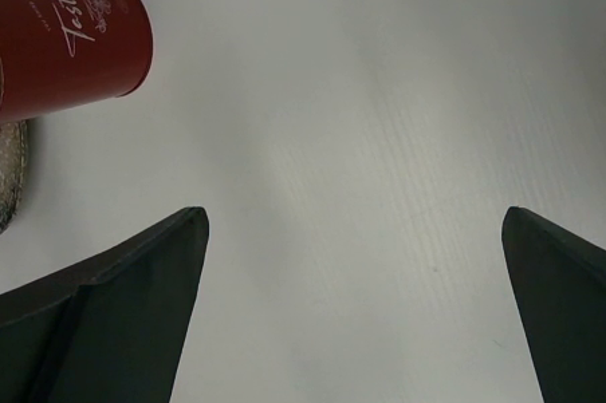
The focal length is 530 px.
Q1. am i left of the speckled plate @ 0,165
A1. No

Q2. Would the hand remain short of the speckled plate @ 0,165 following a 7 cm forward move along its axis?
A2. Yes

